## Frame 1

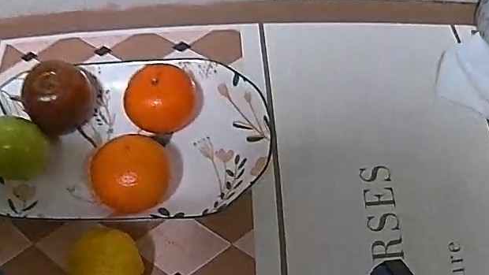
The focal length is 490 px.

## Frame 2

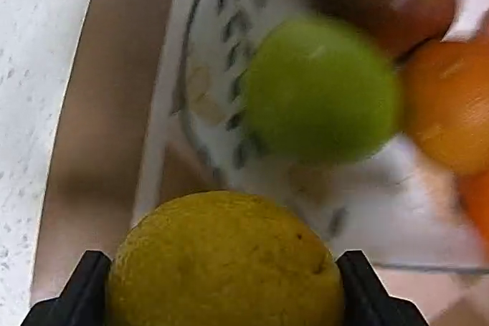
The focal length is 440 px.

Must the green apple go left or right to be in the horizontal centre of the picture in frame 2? left
